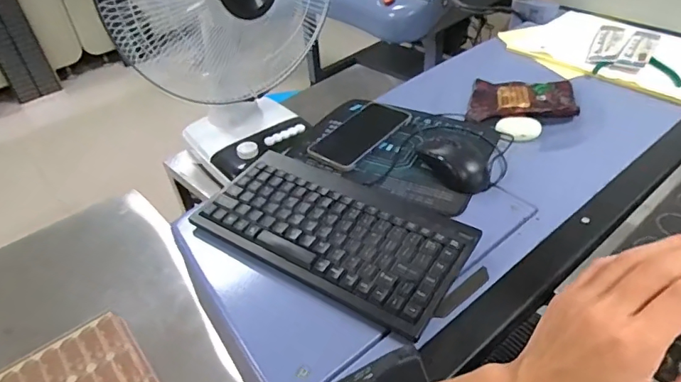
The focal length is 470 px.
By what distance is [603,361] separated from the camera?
0.268 meters

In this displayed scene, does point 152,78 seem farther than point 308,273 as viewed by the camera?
Yes

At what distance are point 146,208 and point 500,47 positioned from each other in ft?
2.559

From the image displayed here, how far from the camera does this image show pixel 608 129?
68.6 cm

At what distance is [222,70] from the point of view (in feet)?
3.429

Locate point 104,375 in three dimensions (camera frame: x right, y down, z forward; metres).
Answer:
(-0.363, 0.284, 0.728)

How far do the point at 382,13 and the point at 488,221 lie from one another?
1.251 meters

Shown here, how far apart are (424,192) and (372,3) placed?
1169mm

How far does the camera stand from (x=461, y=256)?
473 millimetres

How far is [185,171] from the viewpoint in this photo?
1164 mm

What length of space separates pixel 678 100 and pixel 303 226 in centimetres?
60.6

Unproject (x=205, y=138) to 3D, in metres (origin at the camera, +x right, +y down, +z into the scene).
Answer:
(-0.334, -0.129, 1.173)

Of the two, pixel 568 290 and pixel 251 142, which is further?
pixel 251 142

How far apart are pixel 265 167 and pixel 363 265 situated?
0.652 ft

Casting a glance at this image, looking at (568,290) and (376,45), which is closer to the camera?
(568,290)

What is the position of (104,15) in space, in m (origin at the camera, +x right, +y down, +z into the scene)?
(-0.412, -0.308, 0.828)

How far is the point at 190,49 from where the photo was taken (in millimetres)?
970

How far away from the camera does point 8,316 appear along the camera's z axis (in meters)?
0.860

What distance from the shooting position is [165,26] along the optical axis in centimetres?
90.5

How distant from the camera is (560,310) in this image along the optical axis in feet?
1.024

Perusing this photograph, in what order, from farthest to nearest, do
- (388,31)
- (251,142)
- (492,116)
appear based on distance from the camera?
(388,31) > (251,142) > (492,116)

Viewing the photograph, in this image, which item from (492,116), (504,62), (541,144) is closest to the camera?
(541,144)

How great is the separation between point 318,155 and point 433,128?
0.173 m
